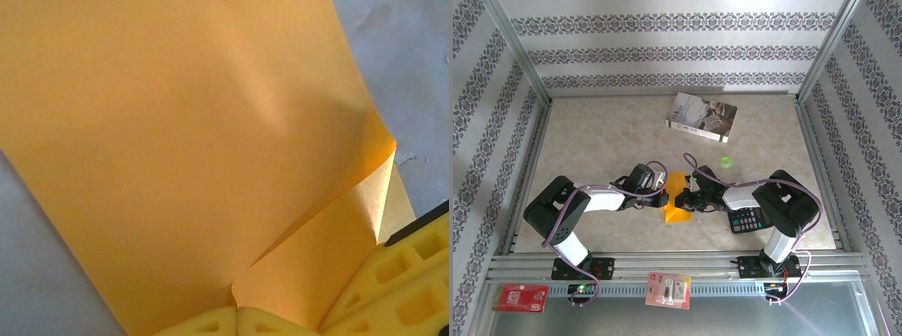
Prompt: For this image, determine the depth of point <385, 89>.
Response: Approx. 13.1 cm

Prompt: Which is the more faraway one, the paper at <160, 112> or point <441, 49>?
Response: Point <441, 49>

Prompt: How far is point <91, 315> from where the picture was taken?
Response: Approx. 7.9 cm

